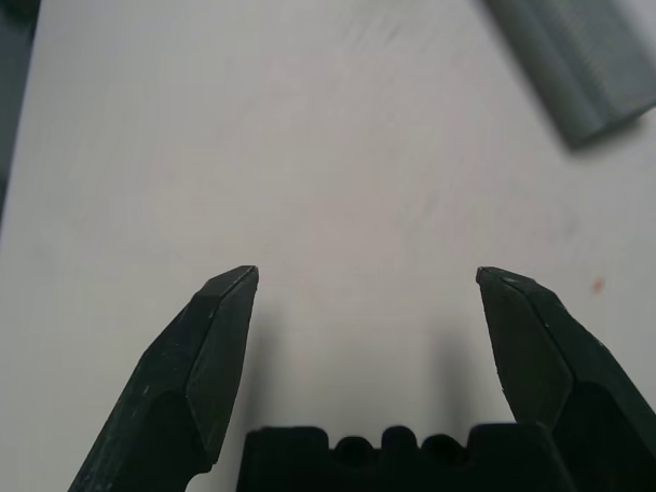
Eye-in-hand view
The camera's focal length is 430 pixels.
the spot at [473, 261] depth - 17.6 cm.
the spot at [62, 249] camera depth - 13.8 cm.
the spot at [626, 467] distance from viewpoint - 6.9 cm.
